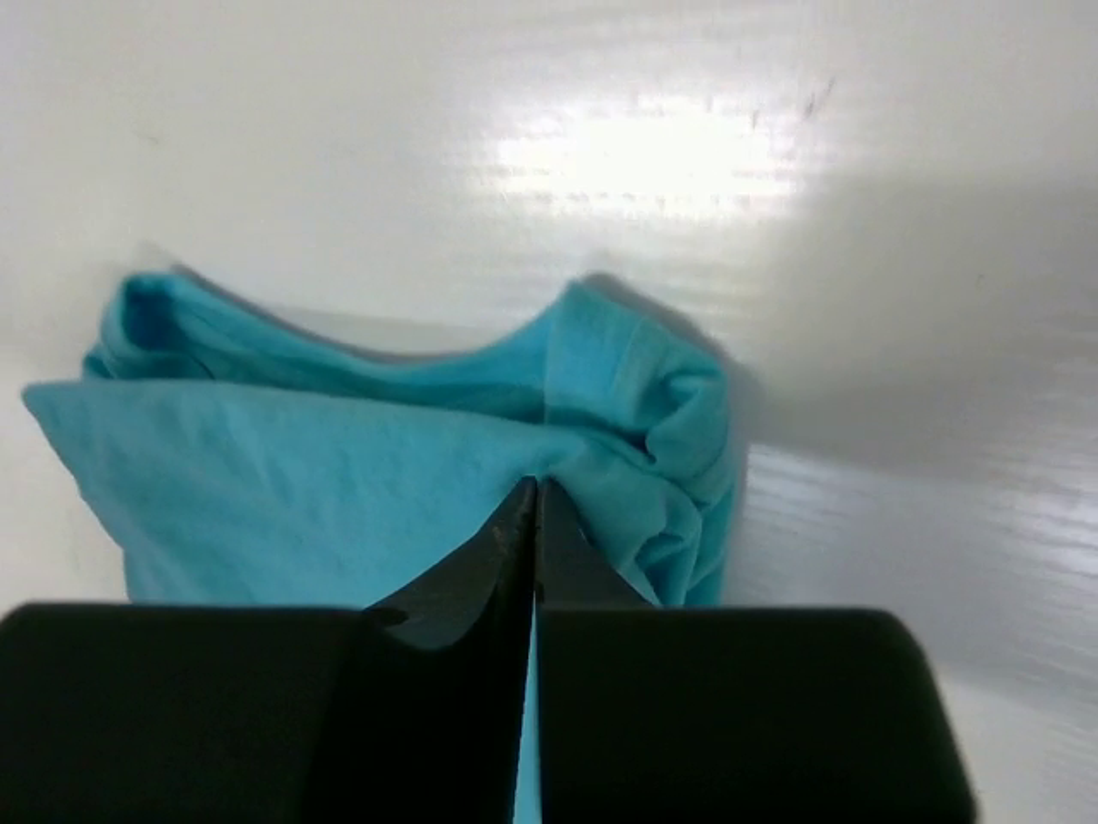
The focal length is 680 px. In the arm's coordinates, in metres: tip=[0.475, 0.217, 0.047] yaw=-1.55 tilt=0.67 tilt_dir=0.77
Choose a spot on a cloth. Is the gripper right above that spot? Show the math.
Cloth: at (261, 462)
Where the gripper would land: (593, 445)
Error right in the picture ~ -0.084 m
Error up in the picture ~ -0.010 m
Picture right, in the arm's axes = (cos(yaw), sin(yaw)) = (cos(-1.55), sin(-1.55)) = (0.021, -1.000)
Picture up, in the arm's axes = (-sin(yaw), cos(yaw)) = (1.000, 0.021)
Move = error right * picture right + error up * picture up = -0.084 * (0.021, -1.000) + (-0.010) * (1.000, 0.021) = (-0.012, 0.084) m
Goal = tip + move = (0.475, 0.217) + (-0.012, 0.084) = (0.463, 0.301) m
Distance to move = sqrt((-0.012)**2 + 0.084**2) = 0.085 m
Lined up (within 0.02 m)? 0.085 >= 0.02, so no
